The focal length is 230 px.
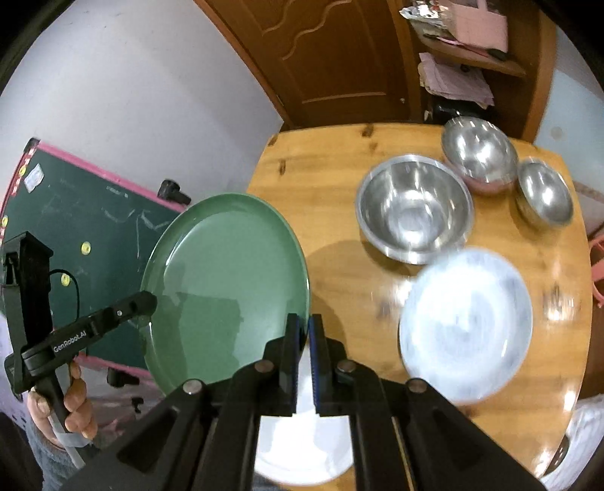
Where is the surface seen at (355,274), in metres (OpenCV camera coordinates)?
(0.070, 0.019, 0.305)

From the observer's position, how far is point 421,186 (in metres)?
0.281

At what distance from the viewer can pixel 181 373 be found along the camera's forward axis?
0.523ft

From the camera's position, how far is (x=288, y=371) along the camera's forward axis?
0.078 meters

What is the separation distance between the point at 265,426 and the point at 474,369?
293mm

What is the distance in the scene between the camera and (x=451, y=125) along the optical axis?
0.242m

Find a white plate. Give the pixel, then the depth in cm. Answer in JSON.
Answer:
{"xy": [298, 449], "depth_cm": 24.1}

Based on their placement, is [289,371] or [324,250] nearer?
[289,371]

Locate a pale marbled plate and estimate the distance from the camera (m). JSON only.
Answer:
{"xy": [466, 324], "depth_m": 0.219}

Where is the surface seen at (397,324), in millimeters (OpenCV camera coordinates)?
(117, 80, 262)

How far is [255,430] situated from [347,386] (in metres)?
0.037

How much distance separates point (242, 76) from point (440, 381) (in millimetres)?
1504

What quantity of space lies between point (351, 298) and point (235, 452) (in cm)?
26.9

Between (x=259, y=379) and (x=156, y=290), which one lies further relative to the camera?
(x=156, y=290)

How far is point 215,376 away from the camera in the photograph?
152mm

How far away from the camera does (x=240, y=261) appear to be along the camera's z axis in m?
0.167

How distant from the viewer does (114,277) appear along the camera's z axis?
1.508 feet

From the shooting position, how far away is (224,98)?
923 mm

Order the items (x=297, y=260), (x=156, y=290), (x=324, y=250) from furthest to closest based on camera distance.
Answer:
(x=324, y=250), (x=156, y=290), (x=297, y=260)
